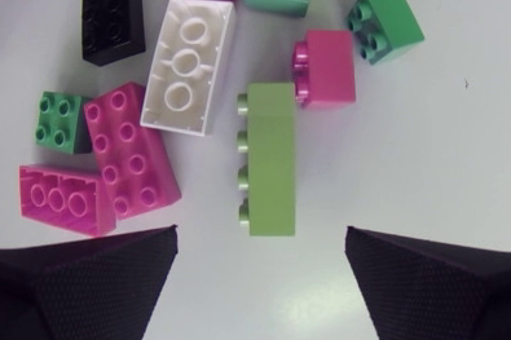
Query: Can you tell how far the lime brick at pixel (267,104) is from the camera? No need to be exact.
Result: From the lens, the lime brick at pixel (267,104) is about 5in away.
